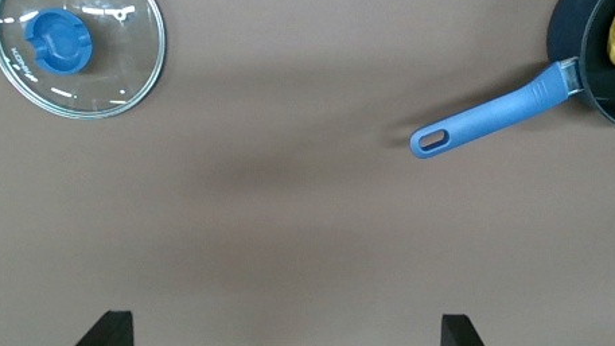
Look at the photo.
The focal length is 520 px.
- Camera frame vertical offset sign from the gripper axis for the lid @ (x=74, y=24): Up.
- forward fingertip travel left to the lid @ (x=74, y=24): 31.9 cm.
- left or right from the gripper to the lid @ (x=74, y=24): Left.
